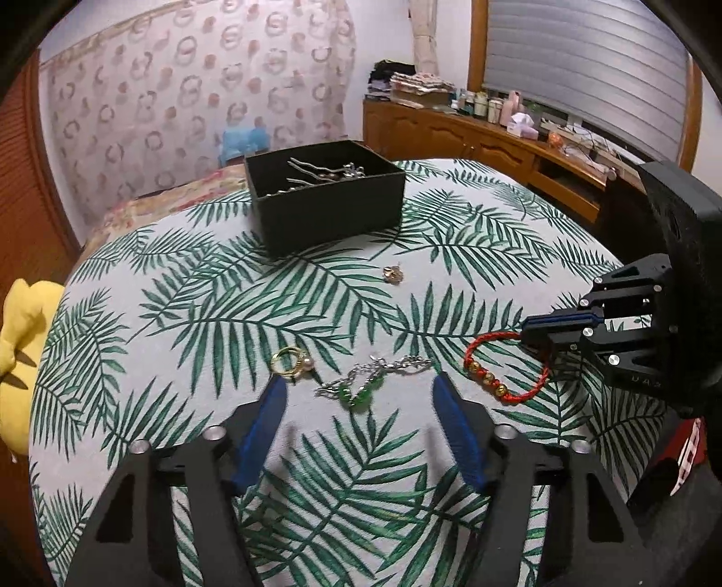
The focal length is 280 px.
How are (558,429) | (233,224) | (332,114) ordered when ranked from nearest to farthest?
1. (558,429)
2. (233,224)
3. (332,114)

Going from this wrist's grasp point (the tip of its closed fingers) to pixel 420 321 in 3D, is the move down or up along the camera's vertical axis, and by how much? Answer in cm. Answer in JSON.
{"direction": "up", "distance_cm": 2.5}

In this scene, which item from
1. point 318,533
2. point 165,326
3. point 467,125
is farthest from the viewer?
point 467,125

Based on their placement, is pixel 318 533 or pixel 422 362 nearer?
pixel 318 533

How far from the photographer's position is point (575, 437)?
120 mm

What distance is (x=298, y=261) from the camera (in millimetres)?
222

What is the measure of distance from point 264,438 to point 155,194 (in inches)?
59.41

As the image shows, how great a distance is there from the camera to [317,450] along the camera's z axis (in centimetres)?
12.5

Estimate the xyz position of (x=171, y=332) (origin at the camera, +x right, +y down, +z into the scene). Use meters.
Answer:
(-0.139, 0.018, 0.169)

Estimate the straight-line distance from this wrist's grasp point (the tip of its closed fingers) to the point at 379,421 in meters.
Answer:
0.028

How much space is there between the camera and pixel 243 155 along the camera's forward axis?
5.218 feet

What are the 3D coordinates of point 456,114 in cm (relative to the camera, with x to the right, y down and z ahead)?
(58.6, -117.3, 132.1)

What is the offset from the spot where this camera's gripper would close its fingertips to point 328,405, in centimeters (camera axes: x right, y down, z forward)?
(-1.7, 1.8, 1.2)

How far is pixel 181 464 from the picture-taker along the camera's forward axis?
59mm

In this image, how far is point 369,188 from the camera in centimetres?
21.4

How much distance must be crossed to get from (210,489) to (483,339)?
0.562ft

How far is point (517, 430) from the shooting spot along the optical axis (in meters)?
0.072

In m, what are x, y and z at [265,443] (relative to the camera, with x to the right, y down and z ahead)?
(-0.033, 0.046, 0.083)

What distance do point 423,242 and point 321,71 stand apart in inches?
83.23

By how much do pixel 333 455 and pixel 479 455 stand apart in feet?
0.261

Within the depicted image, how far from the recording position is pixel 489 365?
0.523 feet

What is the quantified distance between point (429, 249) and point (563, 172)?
4.179ft

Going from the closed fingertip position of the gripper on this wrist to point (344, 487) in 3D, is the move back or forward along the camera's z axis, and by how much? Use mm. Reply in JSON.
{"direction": "back", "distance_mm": 18}

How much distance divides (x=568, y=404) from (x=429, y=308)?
121 millimetres

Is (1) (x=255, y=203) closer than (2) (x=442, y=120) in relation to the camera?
Yes

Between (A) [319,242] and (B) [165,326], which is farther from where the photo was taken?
(A) [319,242]

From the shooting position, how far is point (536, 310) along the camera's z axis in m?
0.191
